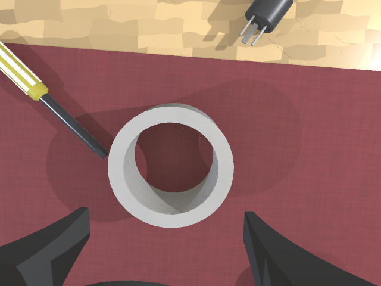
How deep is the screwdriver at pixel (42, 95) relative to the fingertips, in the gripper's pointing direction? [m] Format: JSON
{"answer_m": 0.127}

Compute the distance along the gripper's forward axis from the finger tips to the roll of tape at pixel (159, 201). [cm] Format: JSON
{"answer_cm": 11.4}

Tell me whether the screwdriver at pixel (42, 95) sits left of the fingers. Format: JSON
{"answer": true}

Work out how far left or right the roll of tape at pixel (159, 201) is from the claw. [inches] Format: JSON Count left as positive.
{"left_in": 0.7}

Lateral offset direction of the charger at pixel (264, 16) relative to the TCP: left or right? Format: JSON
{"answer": "right"}

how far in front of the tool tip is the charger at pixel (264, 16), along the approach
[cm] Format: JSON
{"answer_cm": 11.4}

